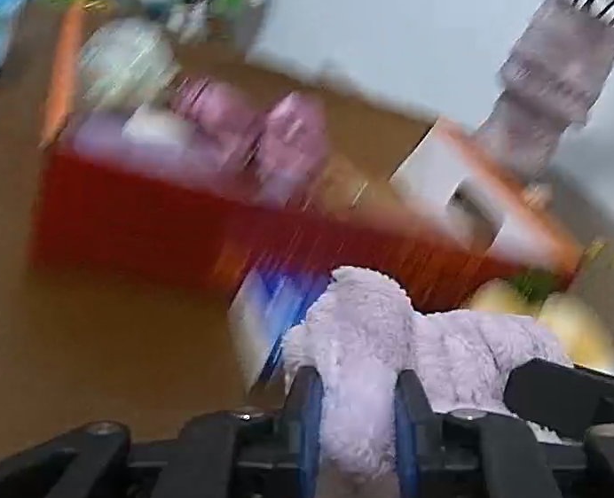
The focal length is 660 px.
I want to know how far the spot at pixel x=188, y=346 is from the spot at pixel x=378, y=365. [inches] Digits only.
6.4
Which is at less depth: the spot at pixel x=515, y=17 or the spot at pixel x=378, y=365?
spot at pixel x=378, y=365
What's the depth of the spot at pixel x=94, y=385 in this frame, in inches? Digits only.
10.0
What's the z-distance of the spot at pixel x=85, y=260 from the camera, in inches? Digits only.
12.1
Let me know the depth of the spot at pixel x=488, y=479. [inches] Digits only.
3.2
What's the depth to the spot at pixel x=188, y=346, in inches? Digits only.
11.7
